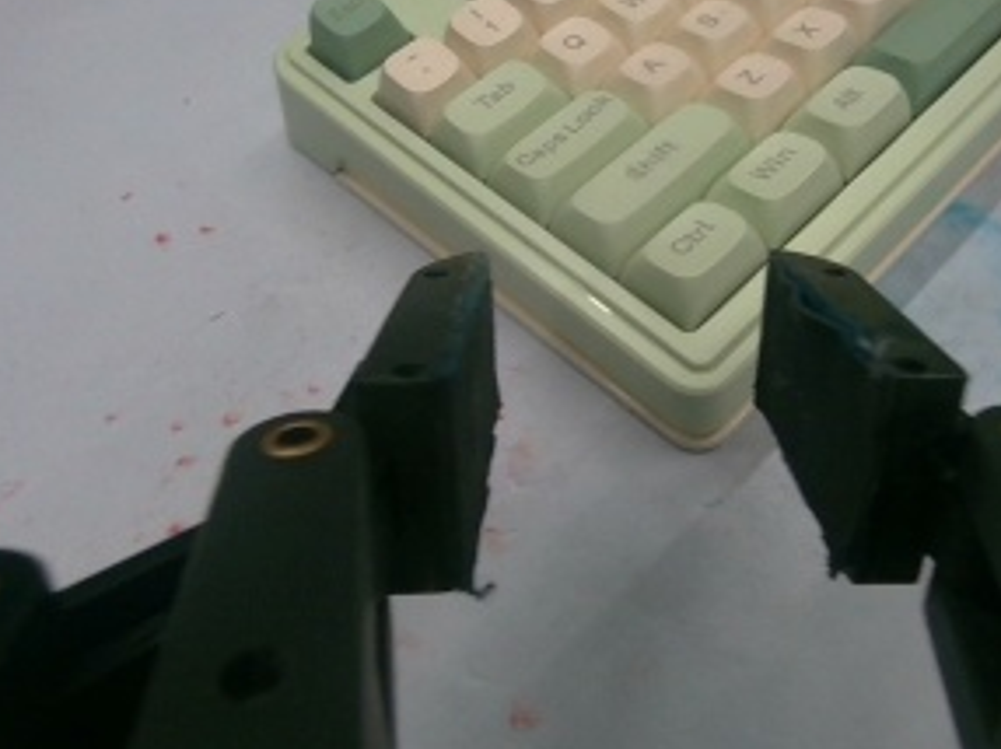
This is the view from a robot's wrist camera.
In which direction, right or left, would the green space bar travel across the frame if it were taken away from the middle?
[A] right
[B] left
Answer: [A] right
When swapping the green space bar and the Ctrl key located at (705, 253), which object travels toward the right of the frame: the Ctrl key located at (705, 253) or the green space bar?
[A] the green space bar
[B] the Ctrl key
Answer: [B] the Ctrl key
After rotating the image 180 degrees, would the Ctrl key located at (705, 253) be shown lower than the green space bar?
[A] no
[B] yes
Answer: [A] no
